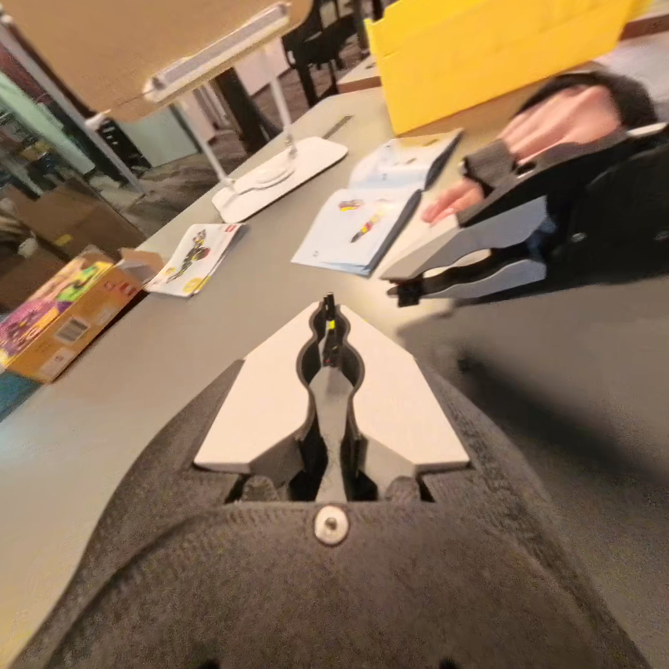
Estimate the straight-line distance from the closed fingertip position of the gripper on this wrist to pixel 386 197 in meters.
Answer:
0.22

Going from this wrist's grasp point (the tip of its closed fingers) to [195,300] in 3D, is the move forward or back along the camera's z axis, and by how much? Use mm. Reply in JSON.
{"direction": "forward", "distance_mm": 191}

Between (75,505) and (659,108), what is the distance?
50.7 centimetres

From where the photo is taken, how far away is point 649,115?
0.14m

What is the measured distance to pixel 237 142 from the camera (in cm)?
322.4

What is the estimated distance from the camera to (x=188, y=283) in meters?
0.37

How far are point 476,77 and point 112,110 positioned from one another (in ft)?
1.47

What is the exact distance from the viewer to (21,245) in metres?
2.00

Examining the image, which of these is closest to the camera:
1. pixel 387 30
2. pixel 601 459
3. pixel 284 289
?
pixel 601 459

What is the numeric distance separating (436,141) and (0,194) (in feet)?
13.08

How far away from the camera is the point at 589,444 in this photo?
0.470 ft

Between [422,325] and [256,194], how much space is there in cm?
38.4

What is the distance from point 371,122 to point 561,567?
602 mm

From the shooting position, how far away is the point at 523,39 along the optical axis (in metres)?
0.33

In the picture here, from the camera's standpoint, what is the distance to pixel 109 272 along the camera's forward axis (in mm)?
360

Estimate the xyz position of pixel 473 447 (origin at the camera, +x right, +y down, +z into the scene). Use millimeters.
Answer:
(34, 27, 68)

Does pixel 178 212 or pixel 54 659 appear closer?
pixel 54 659

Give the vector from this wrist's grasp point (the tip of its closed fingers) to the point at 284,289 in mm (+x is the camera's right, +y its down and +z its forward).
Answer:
(-54, -33, 147)

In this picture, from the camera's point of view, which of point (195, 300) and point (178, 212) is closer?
point (195, 300)

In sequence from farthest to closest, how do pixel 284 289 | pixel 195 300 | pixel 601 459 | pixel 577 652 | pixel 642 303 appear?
pixel 195 300 → pixel 284 289 → pixel 642 303 → pixel 601 459 → pixel 577 652

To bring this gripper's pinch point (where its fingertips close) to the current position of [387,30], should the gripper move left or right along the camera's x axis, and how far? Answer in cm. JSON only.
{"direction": "right", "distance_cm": 8.8}

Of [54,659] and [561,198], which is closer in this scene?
[54,659]

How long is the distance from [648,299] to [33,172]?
5.71 m

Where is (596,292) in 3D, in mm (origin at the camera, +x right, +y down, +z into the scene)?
(174, -28, 187)

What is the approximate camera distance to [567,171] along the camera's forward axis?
0.13 m

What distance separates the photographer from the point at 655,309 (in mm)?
169

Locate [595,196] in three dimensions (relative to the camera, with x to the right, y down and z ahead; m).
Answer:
(0.126, -0.067, 0.136)
